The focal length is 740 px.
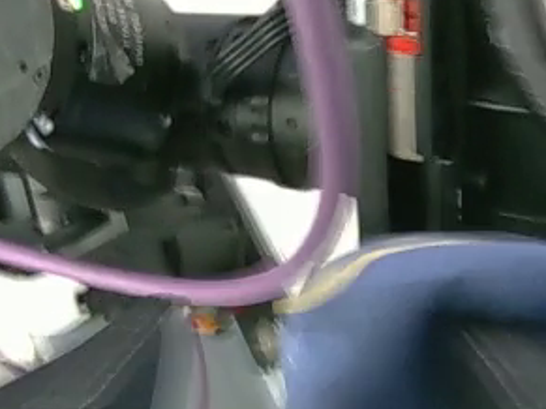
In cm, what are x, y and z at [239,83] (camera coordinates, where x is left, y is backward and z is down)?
(1.0, -22.5, -3.6)

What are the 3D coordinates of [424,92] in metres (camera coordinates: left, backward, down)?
(-0.039, -0.187, -0.028)

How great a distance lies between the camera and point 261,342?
1.903 ft

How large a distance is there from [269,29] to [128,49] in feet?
0.14

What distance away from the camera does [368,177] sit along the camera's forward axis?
197mm

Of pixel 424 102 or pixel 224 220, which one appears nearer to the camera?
pixel 424 102

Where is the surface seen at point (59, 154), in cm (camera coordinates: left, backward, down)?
(5.7, -20.2, -1.3)

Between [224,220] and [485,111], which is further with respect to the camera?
[224,220]

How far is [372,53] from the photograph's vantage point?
0.599 feet

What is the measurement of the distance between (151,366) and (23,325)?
35.8 cm

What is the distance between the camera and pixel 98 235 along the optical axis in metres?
0.28

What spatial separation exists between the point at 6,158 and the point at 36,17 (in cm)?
3.7

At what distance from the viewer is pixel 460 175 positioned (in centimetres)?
20.0

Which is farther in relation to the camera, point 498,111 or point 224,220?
point 224,220

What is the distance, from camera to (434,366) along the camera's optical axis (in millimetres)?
123

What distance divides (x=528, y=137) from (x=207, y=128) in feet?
0.32

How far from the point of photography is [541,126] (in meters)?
0.19

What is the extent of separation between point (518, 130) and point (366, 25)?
4.8 cm

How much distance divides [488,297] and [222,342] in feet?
1.72

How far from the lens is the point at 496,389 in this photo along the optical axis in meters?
0.09

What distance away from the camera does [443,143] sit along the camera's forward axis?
0.19 m
